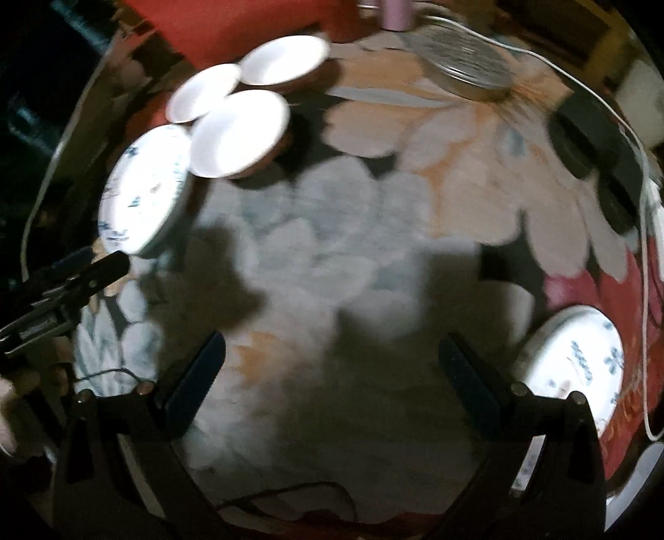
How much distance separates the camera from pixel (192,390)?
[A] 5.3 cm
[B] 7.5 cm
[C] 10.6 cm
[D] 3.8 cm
B
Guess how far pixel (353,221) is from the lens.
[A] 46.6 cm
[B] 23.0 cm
B
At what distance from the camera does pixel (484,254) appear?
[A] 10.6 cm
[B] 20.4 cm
B
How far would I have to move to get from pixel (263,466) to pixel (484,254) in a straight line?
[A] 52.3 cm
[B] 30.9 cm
B
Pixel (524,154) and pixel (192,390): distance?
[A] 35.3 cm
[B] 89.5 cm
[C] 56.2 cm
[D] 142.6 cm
A
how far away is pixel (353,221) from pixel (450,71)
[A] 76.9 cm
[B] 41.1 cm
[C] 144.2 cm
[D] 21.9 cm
D
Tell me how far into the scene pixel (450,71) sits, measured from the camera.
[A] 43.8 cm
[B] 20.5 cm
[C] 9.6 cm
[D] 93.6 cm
B
